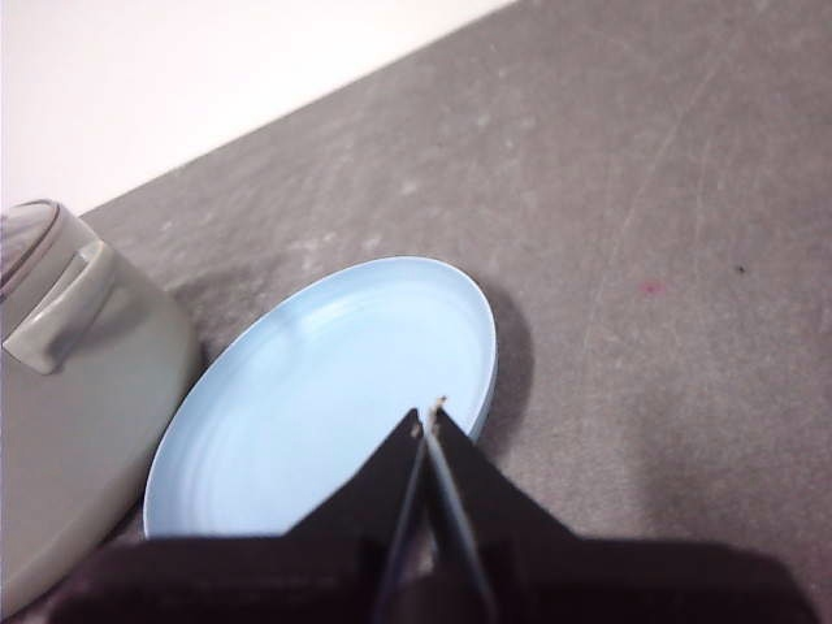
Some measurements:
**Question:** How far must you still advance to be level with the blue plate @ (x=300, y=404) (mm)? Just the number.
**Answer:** 175

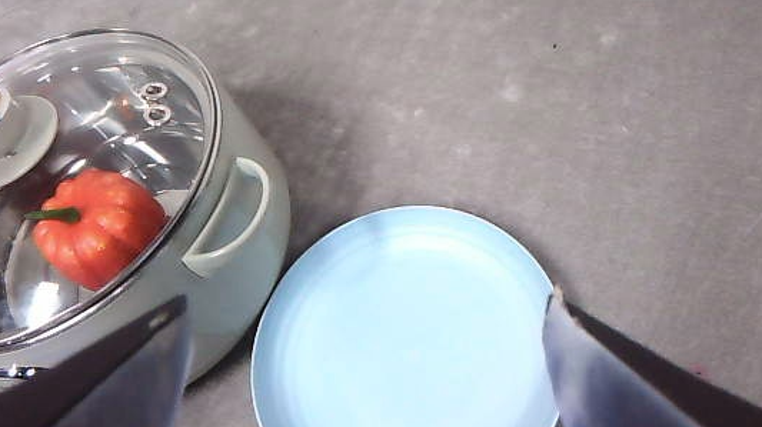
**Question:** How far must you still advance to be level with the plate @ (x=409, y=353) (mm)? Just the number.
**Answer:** 234

